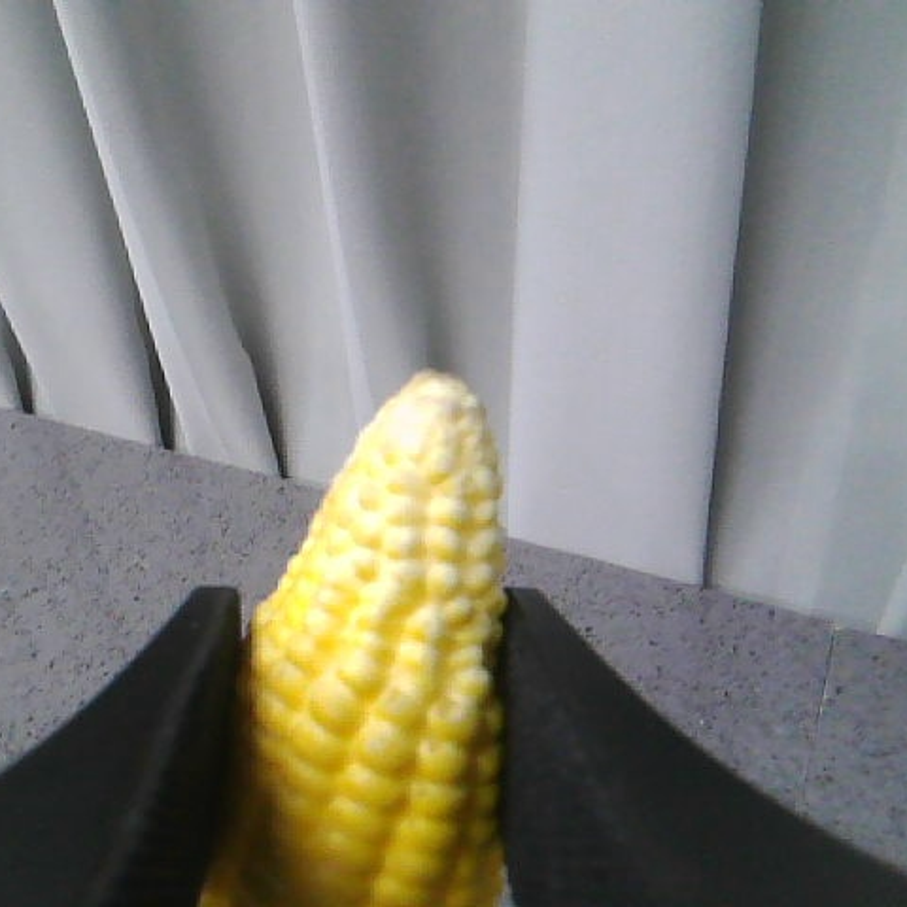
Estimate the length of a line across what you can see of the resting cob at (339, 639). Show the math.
True size ≈ 2.8 cm
Edge pixels: (250, 639), (497, 640)
Size in pixels = √((497 - 250)² + (640 - 639)²) = 247 px
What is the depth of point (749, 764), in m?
0.382
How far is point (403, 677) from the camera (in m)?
0.095
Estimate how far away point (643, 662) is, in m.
0.429
